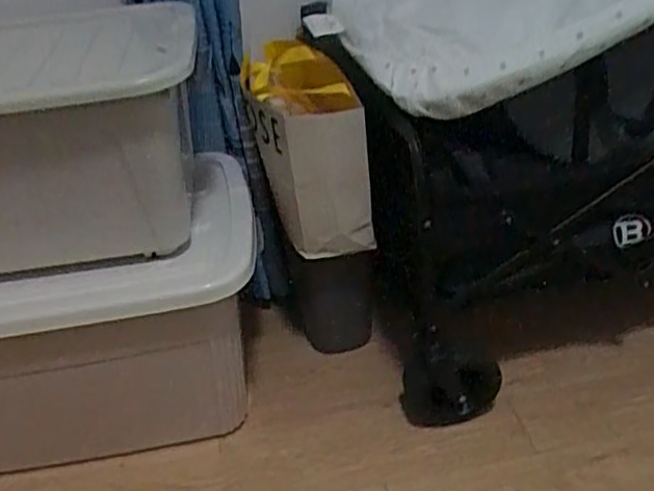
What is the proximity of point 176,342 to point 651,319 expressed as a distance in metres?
0.936

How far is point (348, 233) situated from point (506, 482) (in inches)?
18.83

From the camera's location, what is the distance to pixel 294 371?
4.246 feet

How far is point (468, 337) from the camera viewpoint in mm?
1196

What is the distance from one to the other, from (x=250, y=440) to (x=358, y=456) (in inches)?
7.52

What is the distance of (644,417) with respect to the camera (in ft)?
3.859

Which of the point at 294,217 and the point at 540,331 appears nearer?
the point at 294,217

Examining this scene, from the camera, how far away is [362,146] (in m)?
1.081

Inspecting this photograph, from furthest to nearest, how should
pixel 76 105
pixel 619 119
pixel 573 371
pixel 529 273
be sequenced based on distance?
pixel 573 371 → pixel 529 273 → pixel 619 119 → pixel 76 105

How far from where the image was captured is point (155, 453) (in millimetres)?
1126

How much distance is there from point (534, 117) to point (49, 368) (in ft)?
2.691

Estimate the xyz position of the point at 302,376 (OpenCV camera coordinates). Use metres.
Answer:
(-0.049, 0.256, 1.287)

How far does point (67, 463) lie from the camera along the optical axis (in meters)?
1.103

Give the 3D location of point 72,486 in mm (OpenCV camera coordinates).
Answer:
(-425, 402, 1085)

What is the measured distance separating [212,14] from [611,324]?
3.115ft

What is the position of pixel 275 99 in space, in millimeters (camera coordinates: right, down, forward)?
(-80, -224, 1003)

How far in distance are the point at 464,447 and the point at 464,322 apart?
0.218 m

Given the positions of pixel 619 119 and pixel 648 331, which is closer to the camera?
pixel 619 119

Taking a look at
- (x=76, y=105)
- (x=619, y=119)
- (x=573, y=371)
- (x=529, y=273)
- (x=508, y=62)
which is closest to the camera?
(x=76, y=105)

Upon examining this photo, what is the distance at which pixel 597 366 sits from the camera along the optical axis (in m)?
1.272

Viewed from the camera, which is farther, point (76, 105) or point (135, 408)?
point (135, 408)

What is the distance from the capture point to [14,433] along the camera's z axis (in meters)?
1.047

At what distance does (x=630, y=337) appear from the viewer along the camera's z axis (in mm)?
1325
